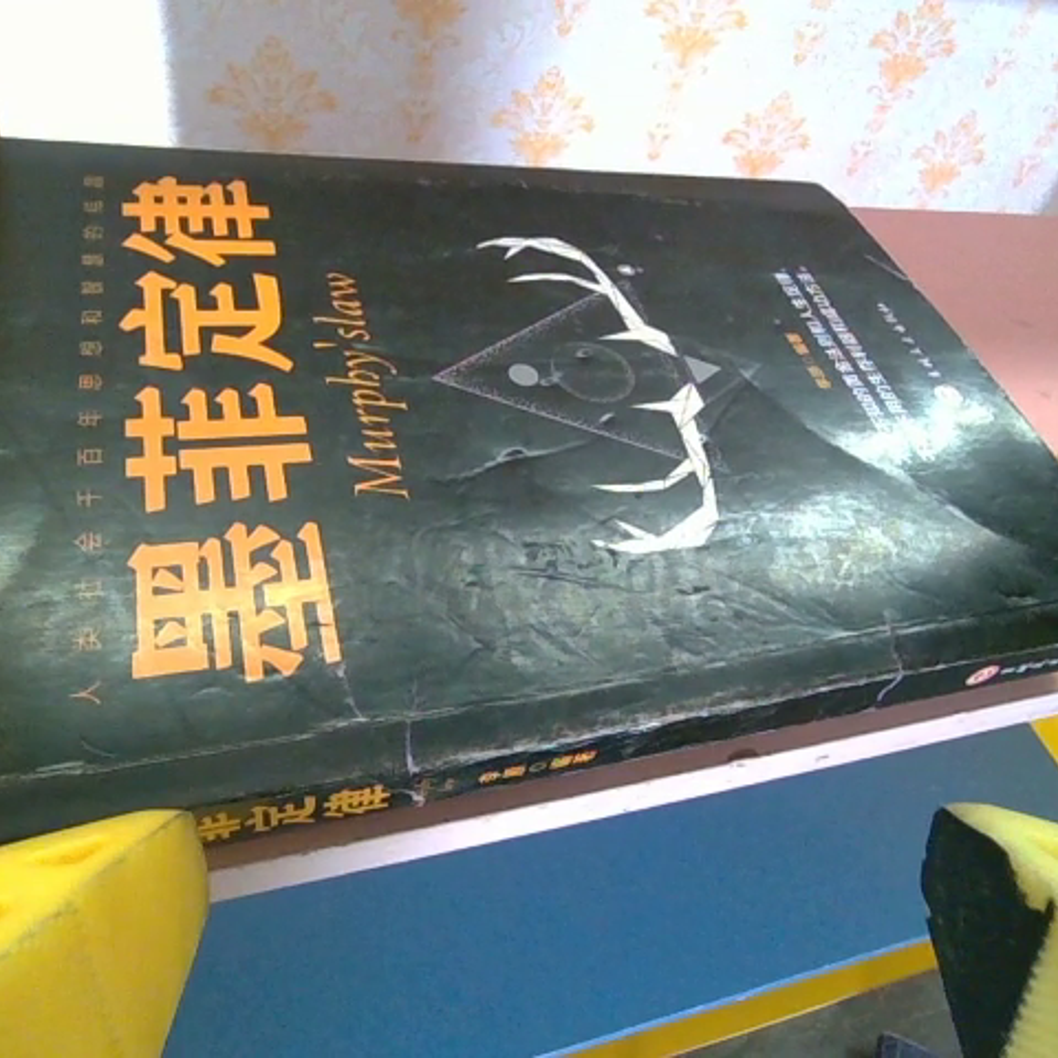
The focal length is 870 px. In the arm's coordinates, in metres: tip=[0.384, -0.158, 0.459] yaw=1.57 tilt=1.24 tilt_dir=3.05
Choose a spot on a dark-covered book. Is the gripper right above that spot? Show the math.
Dark-covered book: pixel (314, 490)
Where the gripper would land: (531, 894)
Gap right in the image ≈ -0.036 m
Gap up in the image ≈ 0.057 m
Image right, in the arm's axes = (cos(yaw), sin(yaw)) = (cos(1.57), sin(1.57)) = (0.001, 1.000)
Image up, in the arm's axes = (-sin(yaw), cos(yaw)) = (-1.000, 0.001)
Move = gap right × image right + gap up × image up = -0.036 × (0.001, 1.000) + 0.057 × (-1.000, 0.001) = (-0.057, -0.036) m
Goal = tip + move = (0.384, -0.158) + (-0.057, -0.036) = (0.327, -0.194) m
Length of the move = √((-0.057)² + (-0.036)²) = 0.067 m
Lined up (within 0.02 m)? 0.067 ≥ 0.02, so no
